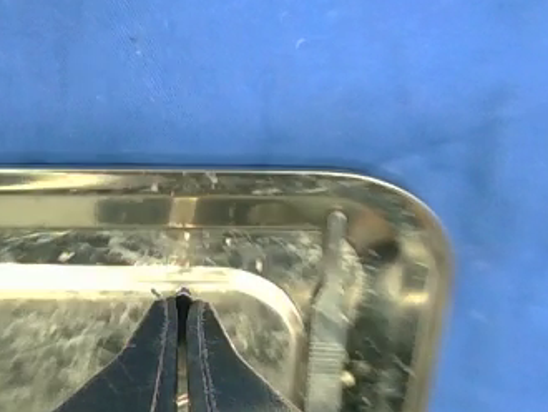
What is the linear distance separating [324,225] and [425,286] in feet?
0.12

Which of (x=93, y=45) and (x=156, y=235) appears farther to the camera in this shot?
(x=156, y=235)

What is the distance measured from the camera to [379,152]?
0.575 feet

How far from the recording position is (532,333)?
20.3 cm

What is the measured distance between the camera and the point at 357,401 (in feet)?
0.68

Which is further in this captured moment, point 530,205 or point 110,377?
point 530,205

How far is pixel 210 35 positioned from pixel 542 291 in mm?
119

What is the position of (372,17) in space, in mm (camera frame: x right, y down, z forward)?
(23, -45, 162)

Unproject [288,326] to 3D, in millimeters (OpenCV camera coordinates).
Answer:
(4, 36, 194)

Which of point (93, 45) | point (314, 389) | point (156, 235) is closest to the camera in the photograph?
point (93, 45)

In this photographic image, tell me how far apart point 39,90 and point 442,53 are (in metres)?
0.10

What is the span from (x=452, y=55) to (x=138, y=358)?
110 mm

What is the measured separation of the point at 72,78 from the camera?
0.522 feet

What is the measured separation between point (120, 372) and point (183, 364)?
0.01 meters

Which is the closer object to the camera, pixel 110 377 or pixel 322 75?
pixel 110 377

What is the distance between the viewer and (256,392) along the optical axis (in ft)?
0.30

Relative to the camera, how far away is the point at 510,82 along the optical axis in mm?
172

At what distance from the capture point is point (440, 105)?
0.17 meters

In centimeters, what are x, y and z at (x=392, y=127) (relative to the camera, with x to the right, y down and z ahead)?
(3.0, -2.0, 17.3)

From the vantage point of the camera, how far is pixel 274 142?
0.562 ft

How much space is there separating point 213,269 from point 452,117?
75mm

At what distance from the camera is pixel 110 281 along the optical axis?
0.18 meters

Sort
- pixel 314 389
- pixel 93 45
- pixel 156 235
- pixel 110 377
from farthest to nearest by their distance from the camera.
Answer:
pixel 314 389
pixel 156 235
pixel 93 45
pixel 110 377
